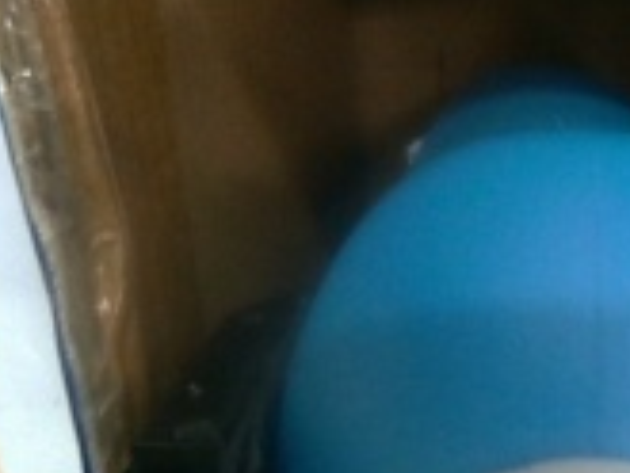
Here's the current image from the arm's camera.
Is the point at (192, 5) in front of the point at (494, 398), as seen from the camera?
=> no
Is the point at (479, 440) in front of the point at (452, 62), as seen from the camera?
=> yes
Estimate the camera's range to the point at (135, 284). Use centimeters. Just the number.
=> 8.6
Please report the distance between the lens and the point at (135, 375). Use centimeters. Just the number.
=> 7.1
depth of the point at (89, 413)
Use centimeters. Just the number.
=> 7.0
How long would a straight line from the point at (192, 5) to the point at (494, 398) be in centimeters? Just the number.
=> 6.5
